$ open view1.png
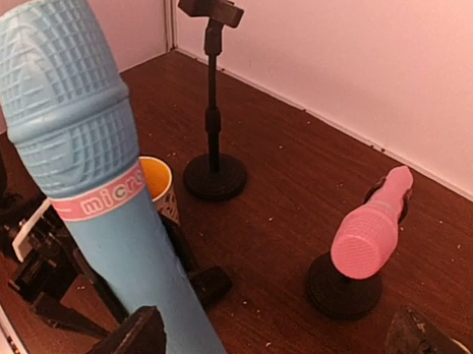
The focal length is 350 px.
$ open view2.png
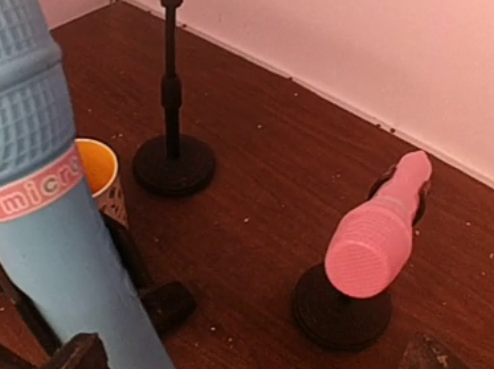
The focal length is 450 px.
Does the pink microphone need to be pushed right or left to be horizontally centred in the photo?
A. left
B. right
A
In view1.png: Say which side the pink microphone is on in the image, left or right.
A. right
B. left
A
